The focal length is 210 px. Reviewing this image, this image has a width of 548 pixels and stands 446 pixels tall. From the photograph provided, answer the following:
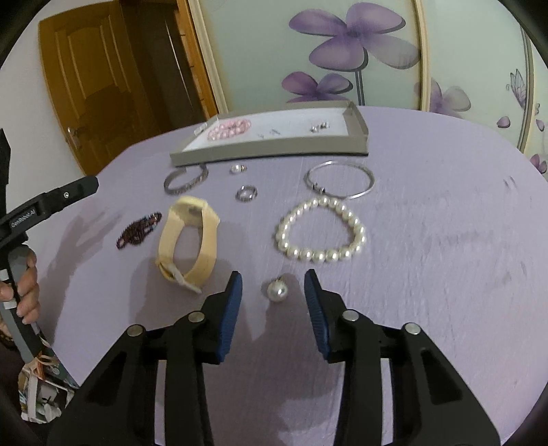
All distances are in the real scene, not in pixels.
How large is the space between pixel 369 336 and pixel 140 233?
23.5 centimetres

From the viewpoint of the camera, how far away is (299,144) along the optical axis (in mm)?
245

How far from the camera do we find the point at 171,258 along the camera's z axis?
16.6 cm

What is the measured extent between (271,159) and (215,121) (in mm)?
243

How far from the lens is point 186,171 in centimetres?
29.4

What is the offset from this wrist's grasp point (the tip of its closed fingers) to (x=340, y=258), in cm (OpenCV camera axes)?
(4.6, -1.2, 1.3)

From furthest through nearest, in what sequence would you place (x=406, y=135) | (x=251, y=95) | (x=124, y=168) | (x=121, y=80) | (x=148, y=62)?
(x=148, y=62), (x=121, y=80), (x=251, y=95), (x=124, y=168), (x=406, y=135)

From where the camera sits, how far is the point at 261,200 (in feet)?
0.687

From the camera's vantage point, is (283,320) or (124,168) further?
(124,168)

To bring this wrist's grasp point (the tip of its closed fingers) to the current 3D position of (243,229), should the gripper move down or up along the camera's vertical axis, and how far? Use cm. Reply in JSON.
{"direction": "up", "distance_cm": 3.1}

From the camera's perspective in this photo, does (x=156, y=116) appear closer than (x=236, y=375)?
No

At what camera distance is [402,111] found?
0.360m

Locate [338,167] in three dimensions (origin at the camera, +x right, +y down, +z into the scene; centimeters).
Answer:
(7.4, -6.2, 22.6)

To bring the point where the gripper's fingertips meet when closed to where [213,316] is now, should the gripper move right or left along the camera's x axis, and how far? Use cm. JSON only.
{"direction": "left", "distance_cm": 2.6}

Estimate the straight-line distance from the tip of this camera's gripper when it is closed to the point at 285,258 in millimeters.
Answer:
28

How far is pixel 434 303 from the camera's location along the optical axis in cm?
10.2

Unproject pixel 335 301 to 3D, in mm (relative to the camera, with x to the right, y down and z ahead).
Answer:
(28, 35, 88)

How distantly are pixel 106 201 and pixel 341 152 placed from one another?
0.408 metres

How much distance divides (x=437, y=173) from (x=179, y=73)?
2.622m

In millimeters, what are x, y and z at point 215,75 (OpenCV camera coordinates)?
(-227, -572, 657)

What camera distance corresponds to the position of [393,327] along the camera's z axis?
10.2 centimetres

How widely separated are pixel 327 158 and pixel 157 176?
10.69 inches

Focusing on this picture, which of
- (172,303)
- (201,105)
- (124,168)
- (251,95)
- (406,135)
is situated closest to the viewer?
(172,303)

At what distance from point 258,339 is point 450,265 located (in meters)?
0.149

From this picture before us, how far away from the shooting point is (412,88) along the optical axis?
547mm

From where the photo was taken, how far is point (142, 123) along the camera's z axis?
1.353 meters
